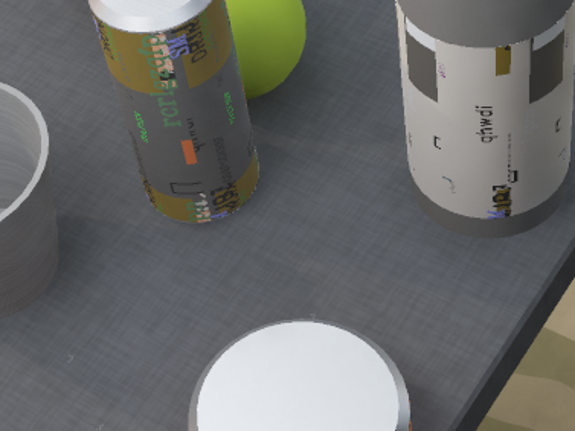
Prompt: Need the farther of the bottle at (487, 25) and the surface at (243, 160) from the camera.
Response: The surface at (243, 160).

Prompt: Checking: how far is the surface at (211, 174) from my camera right now?
Response: 0.671 metres.

Prompt: Distance of the surface at (295, 63) relative to the bottle at (487, 25)?
Response: 0.165 metres.

Prompt: Guess how far the can at (176, 75) is from the lens.
Response: 0.617 metres.

Prompt: From this vantage point, how far off is the surface at (304, 326)?
Response: 0.622 metres.

Prompt: Quick one: depth of the surface at (308, 383)?
Response: 0.607 metres.

Prompt: Length of the straight line joining the surface at (536, 145) and the surface at (144, 378)?
Response: 0.187 metres.

